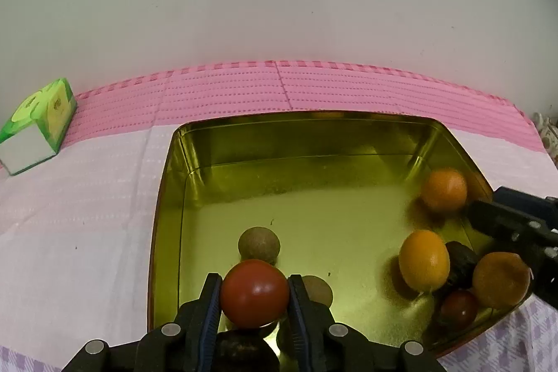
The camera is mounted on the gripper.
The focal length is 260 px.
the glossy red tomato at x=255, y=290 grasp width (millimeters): 30
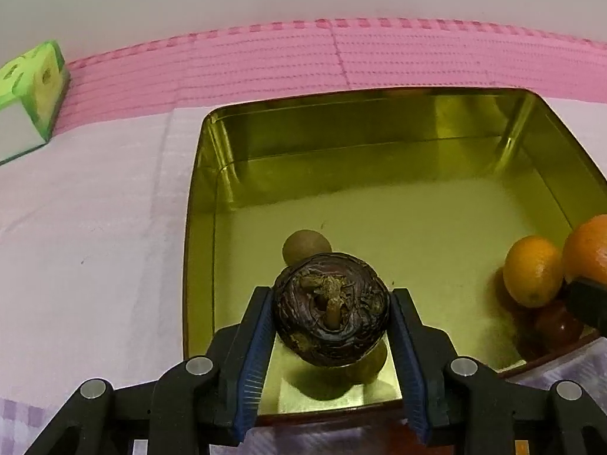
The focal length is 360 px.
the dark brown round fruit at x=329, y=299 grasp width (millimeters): 36
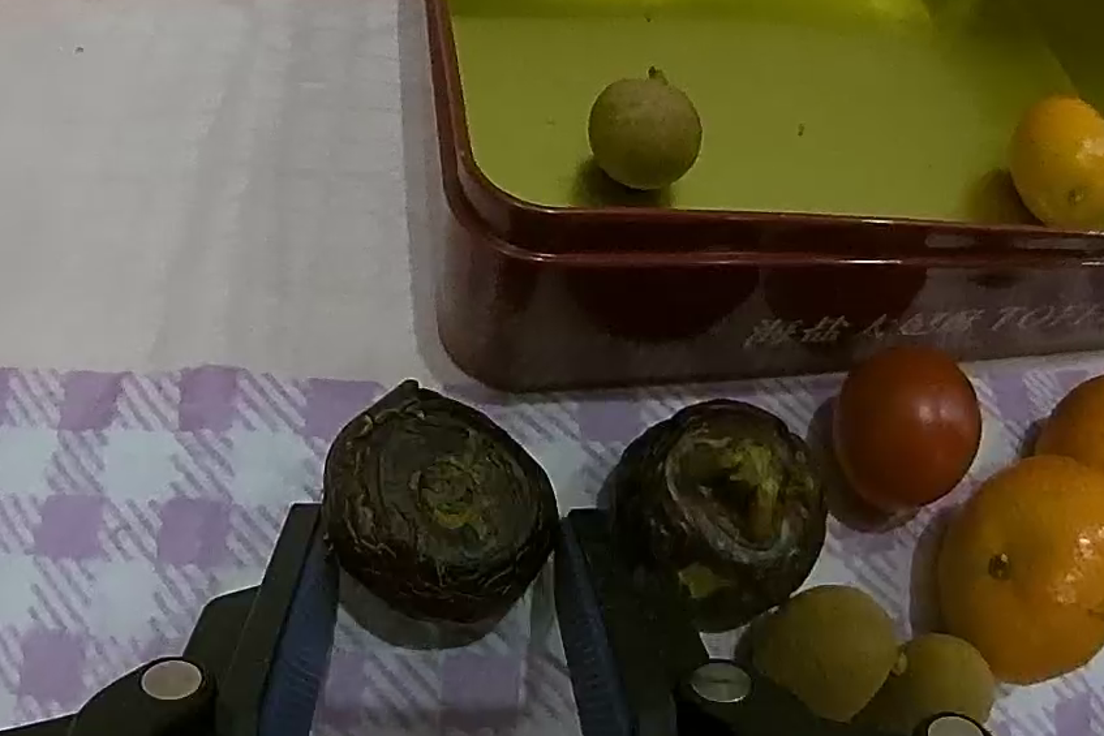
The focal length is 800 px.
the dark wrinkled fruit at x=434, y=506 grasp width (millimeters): 35
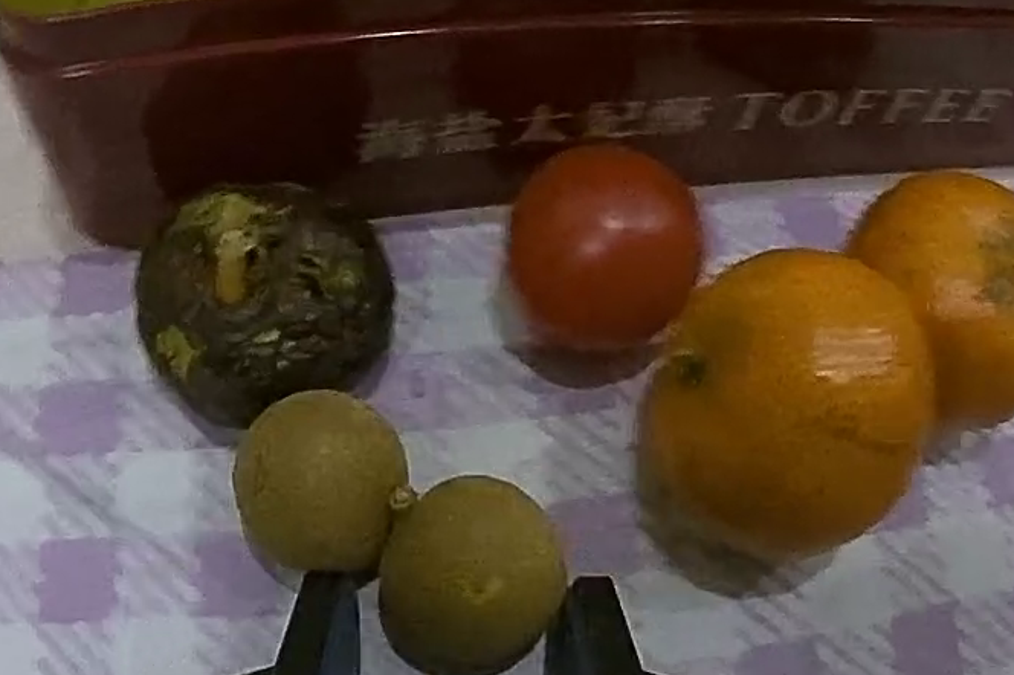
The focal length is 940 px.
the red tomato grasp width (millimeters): 28
